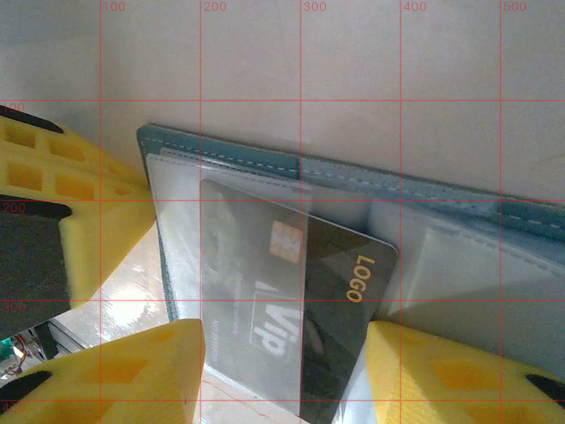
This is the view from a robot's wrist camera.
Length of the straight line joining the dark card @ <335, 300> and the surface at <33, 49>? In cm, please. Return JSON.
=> {"result_cm": 13.3}
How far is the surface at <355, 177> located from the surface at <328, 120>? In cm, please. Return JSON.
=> {"result_cm": 1.4}
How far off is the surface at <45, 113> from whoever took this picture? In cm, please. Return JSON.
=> {"result_cm": 13.6}
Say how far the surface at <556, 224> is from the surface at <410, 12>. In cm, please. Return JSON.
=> {"result_cm": 4.7}
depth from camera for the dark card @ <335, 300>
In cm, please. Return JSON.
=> {"result_cm": 9.4}
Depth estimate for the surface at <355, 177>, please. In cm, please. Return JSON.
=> {"result_cm": 8.1}
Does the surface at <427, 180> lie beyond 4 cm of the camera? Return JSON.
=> {"result": true}
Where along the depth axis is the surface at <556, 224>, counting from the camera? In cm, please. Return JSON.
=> {"result_cm": 6.4}
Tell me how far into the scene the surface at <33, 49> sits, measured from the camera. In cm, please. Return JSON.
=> {"result_cm": 12.1}
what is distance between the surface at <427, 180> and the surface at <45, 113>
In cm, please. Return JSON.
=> {"result_cm": 14.3}
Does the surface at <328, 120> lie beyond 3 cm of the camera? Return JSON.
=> {"result": true}
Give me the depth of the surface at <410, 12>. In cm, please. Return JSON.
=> {"result_cm": 6.1}
